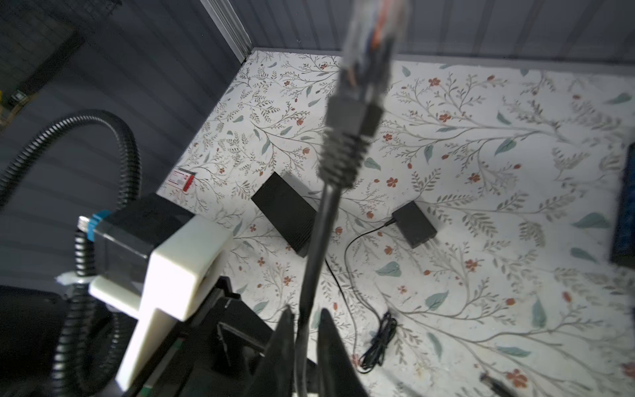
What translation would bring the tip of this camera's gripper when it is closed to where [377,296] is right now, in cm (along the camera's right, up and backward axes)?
(9.7, -7.9, -20.6)

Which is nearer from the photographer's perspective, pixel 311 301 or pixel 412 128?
pixel 311 301

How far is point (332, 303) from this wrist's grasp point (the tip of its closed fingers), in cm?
24.5

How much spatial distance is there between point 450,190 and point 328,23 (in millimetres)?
426

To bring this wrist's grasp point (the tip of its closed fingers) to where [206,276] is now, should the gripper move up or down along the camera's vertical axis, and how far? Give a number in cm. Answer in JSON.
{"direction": "up", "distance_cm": 1.8}

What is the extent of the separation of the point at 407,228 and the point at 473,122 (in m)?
0.196

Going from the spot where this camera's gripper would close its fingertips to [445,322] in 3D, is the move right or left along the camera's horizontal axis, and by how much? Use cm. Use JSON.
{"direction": "right", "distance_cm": 16.7}

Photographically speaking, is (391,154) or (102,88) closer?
(391,154)

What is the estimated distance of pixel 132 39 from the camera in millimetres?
489

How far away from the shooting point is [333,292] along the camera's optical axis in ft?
1.057

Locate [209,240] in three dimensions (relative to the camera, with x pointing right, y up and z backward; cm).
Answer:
(-4.2, -1.9, -9.7)

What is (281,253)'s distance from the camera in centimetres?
37.4

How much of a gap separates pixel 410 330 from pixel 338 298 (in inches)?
3.75

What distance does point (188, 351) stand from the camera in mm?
124

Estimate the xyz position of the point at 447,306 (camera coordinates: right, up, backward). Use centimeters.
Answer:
(17.1, -12.7, -26.9)

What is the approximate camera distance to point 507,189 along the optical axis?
0.961 feet

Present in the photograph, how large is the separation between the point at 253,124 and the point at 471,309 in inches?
19.60

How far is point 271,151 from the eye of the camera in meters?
0.472

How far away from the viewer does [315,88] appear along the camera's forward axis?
496 mm

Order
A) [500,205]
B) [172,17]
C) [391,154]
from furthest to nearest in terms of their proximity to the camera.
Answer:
[172,17], [391,154], [500,205]

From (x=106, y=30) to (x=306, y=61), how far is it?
41.5cm

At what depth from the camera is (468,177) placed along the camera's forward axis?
315mm

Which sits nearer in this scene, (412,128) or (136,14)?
(412,128)

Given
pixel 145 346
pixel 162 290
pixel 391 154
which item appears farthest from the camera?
pixel 391 154

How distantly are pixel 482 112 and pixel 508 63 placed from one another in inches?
4.13

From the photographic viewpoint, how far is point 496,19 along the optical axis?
1.140 ft

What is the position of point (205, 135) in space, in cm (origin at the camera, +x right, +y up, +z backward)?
(-25.8, 14.0, -57.5)
